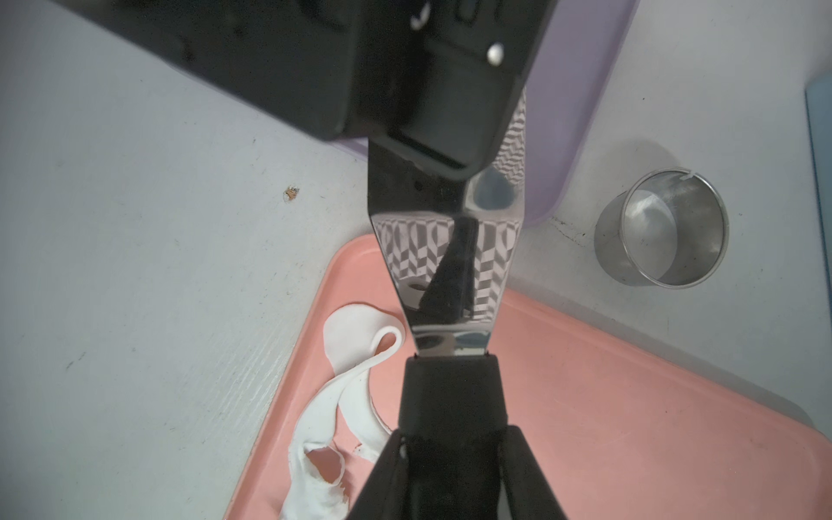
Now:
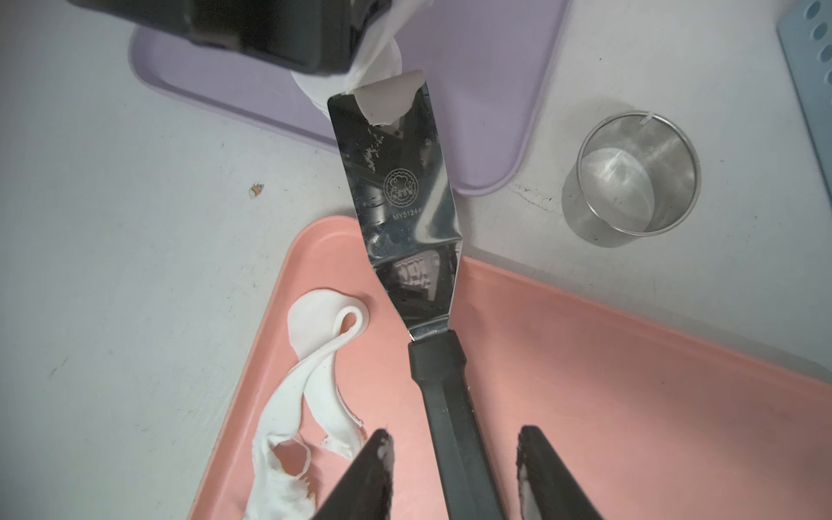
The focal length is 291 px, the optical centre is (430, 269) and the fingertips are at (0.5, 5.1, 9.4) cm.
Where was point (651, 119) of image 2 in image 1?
[691, 177]
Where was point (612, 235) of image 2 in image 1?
[639, 279]
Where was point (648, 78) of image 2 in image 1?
[686, 125]
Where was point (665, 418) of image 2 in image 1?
[664, 443]
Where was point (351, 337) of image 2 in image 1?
[389, 356]
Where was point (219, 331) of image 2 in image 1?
[252, 337]
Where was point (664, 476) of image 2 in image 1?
[657, 492]
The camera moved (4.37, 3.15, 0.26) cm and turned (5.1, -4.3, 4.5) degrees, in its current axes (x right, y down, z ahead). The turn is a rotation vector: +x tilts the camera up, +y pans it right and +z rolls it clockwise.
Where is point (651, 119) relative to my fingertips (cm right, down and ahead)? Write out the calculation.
Same point in image 1: (691, 177)
Lens distortion: small
Without the rotation = (691, 177) rotated by (-5.1, 4.3, -4.5) degrees = (717, 177)
Disparity in x = 717 − 651 = 66 px
Pixels from centre = 717 − 430 = 287 px
Depth = (focal length × move right − pixels from centre × move ahead) ÷ disparity = (291 × 4.37 − 287 × 0.26) ÷ 66 = (1271.67 − 74.62) ÷ 66 = 1197.05 ÷ 66 = 18.1 cm
Right of the camera ≈ 13.7 cm
Down from the camera ≈ -8.8 cm
From the fingertips = (right, down, depth) − fingertips = (13.7, -8.8, 18.1) − (0.5, 5.1, 9.4) = (13.2, -13.9, 8.7) cm
Between the fingers? no
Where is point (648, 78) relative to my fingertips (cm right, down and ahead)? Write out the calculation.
Same point in image 1: (686, 125)
Lens distortion: small
Without the rotation = (686, 125) rotated by (-5.1, 4.3, -4.5) degrees = (703, 127)
Disparity in x = 703 − 648 = 55 px
Pixels from centre = 703 − 430 = 273 px
Depth = (focal length × move right − pixels from centre × move ahead) ÷ disparity = (291 × 4.37 − 273 × 0.26) ÷ 55 = (1271.67 − 70.98) ÷ 55 = 1200.69 ÷ 55 = 21.8 cm
Right of the camera ≈ 16.3 cm
Down from the camera ≈ -13.4 cm
From the fingertips = (right, down, depth) − fingertips = (16.3, -13.4, 21.8) − (0.5, 5.1, 9.4) = (15.8, -18.5, 12.4) cm
Between the fingers? no
